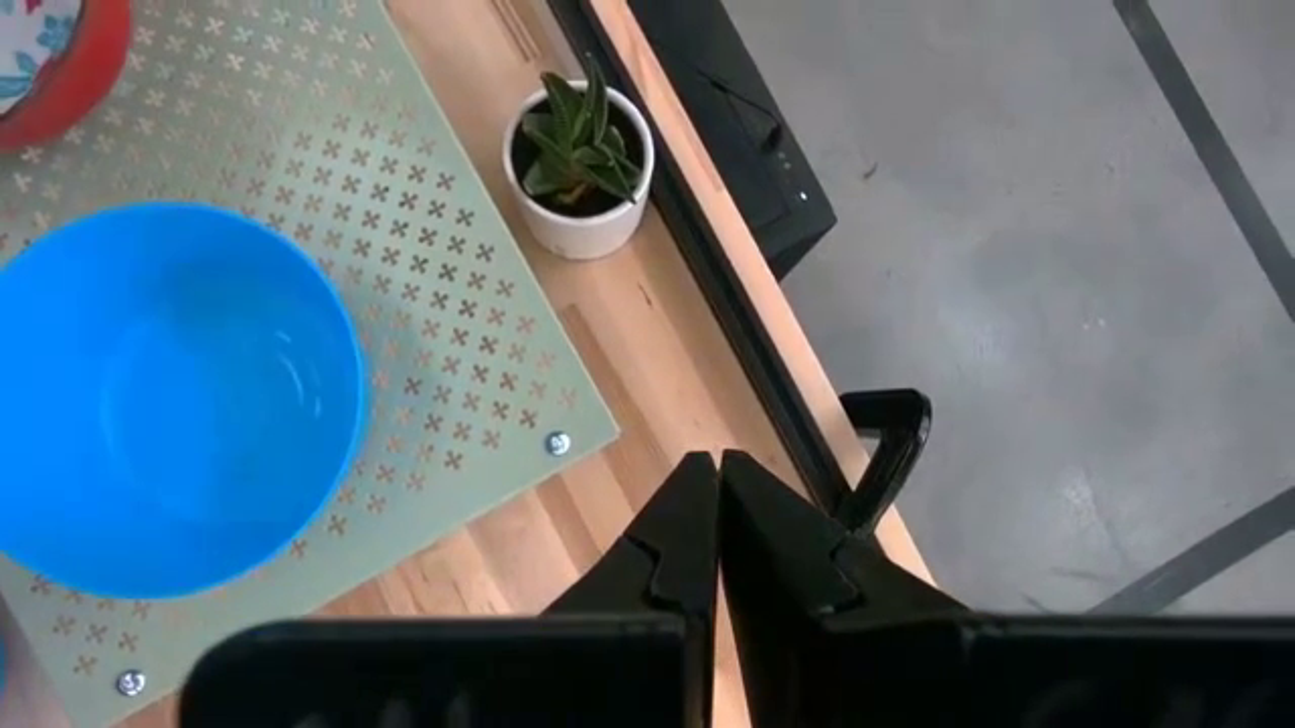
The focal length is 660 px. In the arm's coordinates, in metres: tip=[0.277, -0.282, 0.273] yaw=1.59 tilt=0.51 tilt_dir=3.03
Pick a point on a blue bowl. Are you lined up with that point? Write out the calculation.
Blue bowl: pixel (164, 395)
Spot straight below the gripper: (660, 469)
Gap right in the image ≈ -0.181 m
Gap up in the image ≈ 0.026 m
Image right, in the arm's axes = (cos(yaw), sin(yaw)) = (cos(1.59), sin(1.59)) = (-0.019, 1.000)
Image up, in the arm's axes = (-sin(yaw), cos(yaw)) = (-1.000, -0.019)
Move = gap right × image right + gap up × image up = -0.181 × (-0.019, 1.000) + 0.026 × (-1.000, -0.019) = (-0.023, -0.181) m
Target = tip + move = (0.277, -0.282) + (-0.023, -0.181) = (0.254, -0.463) m
Distance to move = √((-0.023)² + (-0.181)²) = 0.182 m
Lined up (within 0.02 m)? 0.182 ≥ 0.02, so no
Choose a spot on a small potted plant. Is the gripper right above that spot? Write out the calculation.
Small potted plant: pixel (581, 140)
Spot straight below the gripper: (660, 469)
Gap right in the image ≈ -0.035 m
Gap up in the image ≈ 0.158 m
Image right, in the arm's axes = (cos(yaw), sin(yaw)) = (cos(1.59), sin(1.59)) = (-0.019, 1.000)
Image up, in the arm's axes = (-sin(yaw), cos(yaw)) = (-1.000, -0.019)
Move = gap right × image right + gap up × image up = -0.035 × (-0.019, 1.000) + 0.158 × (-1.000, -0.019) = (-0.157, -0.038) m
Target = tip + move = (0.277, -0.282) + (-0.157, -0.038) = (0.120, -0.320) m
Distance to move = √((-0.157)² + (-0.038)²) = 0.162 m
Lined up (within 0.02 m)? 0.162 ≥ 0.02, so no
